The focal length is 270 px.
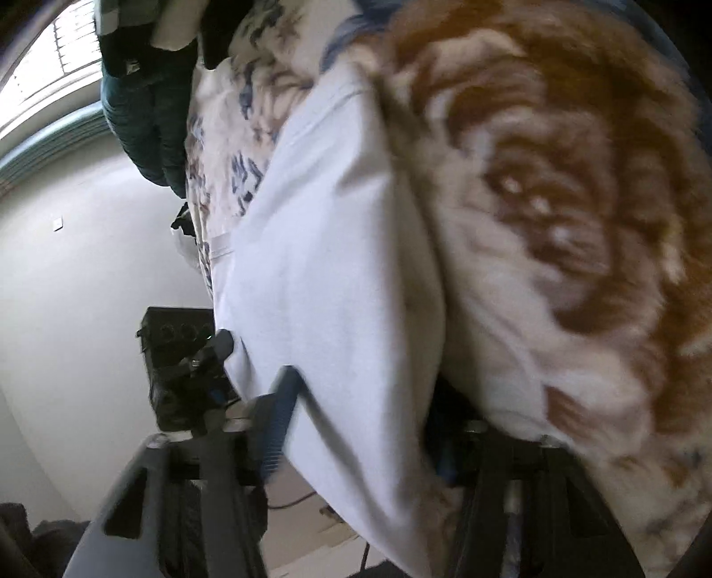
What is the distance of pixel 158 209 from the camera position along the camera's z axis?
59.88 inches

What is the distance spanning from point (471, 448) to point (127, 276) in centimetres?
208.3

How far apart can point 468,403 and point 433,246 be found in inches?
2.05

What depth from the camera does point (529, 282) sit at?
2.24 inches

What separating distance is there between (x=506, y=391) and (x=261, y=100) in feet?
0.649

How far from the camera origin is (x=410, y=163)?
7.5 centimetres

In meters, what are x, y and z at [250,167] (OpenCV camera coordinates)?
(-0.080, -0.102, 0.176)

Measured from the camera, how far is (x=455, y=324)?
78mm

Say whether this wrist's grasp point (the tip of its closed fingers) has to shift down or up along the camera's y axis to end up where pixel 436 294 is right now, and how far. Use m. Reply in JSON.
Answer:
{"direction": "up", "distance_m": 0.039}

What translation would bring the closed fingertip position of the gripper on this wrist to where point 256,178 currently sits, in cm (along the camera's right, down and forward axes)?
(-7.2, -12.5, 4.2)

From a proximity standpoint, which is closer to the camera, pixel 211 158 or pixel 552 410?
pixel 552 410

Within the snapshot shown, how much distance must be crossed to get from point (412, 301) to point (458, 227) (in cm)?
2.4

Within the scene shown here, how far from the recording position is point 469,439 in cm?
6.8

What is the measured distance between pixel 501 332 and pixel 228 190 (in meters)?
0.277

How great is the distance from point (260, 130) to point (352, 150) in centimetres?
12.1

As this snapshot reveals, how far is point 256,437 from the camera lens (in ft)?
0.235

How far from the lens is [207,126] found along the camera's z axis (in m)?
0.264

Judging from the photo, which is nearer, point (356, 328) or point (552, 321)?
point (552, 321)

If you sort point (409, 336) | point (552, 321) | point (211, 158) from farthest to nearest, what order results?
point (211, 158) > point (409, 336) > point (552, 321)

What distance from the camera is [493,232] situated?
0.061m

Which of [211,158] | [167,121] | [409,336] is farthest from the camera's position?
[167,121]

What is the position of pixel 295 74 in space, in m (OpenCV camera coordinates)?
(-0.031, -0.117, 0.101)

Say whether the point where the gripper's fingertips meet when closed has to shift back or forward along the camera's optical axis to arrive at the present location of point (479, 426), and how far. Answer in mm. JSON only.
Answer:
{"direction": "back", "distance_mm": 57}

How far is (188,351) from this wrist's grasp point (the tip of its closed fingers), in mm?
216

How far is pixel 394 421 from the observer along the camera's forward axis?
74mm

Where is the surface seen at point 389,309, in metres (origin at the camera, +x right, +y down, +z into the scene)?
(0.008, 0.002, 0.071)

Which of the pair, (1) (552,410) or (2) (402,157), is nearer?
(1) (552,410)
